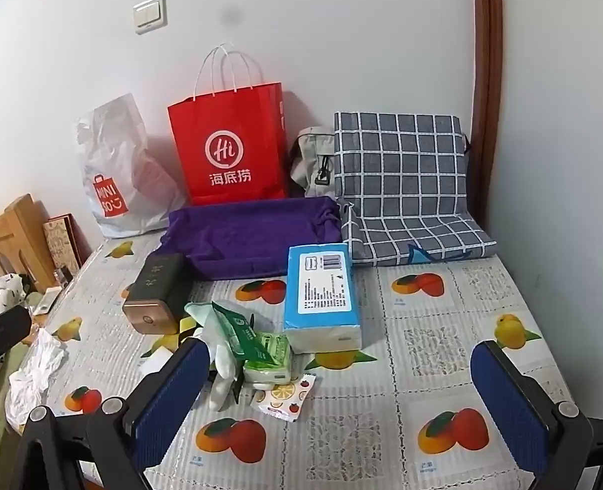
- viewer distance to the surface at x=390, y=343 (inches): 14.6
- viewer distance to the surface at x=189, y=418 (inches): 12.3
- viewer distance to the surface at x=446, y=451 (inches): 9.5
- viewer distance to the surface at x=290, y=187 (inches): 27.7
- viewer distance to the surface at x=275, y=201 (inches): 25.8
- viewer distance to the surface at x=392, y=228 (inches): 21.8
